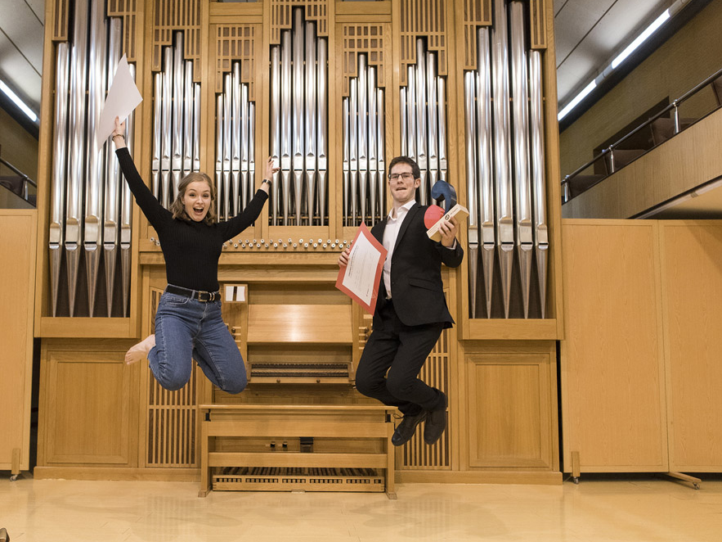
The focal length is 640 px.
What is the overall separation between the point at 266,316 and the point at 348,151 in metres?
1.60

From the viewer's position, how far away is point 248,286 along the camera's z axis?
561cm

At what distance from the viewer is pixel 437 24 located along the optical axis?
19.1 ft

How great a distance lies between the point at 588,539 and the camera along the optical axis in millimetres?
3732

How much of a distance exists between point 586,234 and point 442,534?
3082mm

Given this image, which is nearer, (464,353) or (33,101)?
(464,353)

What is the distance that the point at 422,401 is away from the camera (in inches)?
145

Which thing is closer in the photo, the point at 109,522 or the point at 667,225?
the point at 109,522

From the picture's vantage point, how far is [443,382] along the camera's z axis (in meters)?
5.57

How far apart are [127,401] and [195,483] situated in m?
0.93

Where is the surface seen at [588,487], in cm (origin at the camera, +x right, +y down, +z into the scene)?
(186, 177, 537)

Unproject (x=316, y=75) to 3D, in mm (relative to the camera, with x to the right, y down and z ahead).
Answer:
(-396, -1732, 5702)

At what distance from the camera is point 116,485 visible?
16.6 feet

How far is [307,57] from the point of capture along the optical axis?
5706 millimetres

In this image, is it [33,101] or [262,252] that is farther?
[33,101]

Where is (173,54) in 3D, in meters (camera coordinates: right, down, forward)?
(-1.69, -1.95, 5.68)

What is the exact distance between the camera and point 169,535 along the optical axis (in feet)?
11.8

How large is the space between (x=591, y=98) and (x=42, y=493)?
9.86m

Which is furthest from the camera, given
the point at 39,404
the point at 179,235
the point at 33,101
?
the point at 33,101

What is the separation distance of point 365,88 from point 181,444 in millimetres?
3492

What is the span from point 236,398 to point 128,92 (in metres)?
2.83

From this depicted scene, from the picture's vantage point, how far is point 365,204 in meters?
5.51

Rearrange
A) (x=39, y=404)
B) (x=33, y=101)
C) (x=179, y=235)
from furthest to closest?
(x=33, y=101) > (x=39, y=404) > (x=179, y=235)
